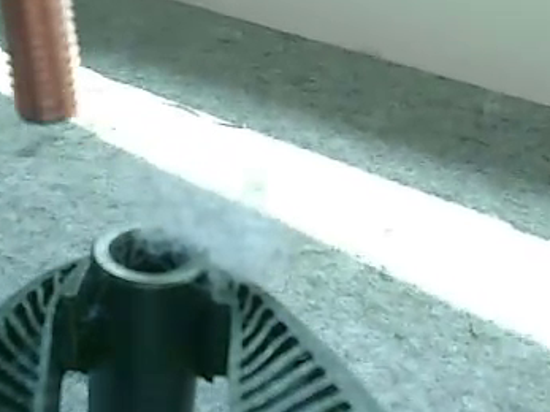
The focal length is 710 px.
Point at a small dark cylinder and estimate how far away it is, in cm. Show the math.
Location: (146, 273)
Opposite edges: (104, 342), (191, 347)
Span in the image = sqrt((191 - 104)^2 + (347 - 342)^2) = 87 px
Real span: about 1.4 cm
Depth = focal length * real span / span in the image = 710 * 1.4 / 87 = 11.4 cm
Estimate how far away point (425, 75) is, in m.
0.469
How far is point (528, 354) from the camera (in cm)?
27.6
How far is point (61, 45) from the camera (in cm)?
8.0
